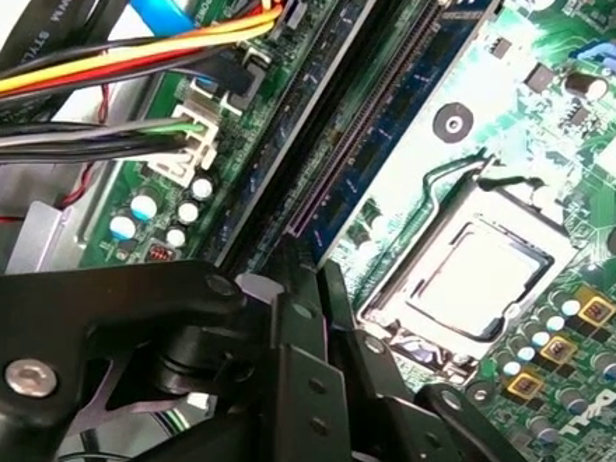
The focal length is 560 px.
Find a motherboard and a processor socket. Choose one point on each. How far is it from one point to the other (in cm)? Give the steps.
Motherboard: pixel (487, 146), depth ≈ 16.6 cm
Processor socket: pixel (492, 252), depth ≈ 18.0 cm
Offset across the image ≈ 3.1 cm
Depth offset = 18.0 - 16.6 = 1.4 cm
Distance = √(offset across the image² + depth offset²) = √(3.1² + 1.4²) = 3.4 cm
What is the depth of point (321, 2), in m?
0.145
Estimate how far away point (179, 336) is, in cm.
11.0
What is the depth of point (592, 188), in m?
0.174
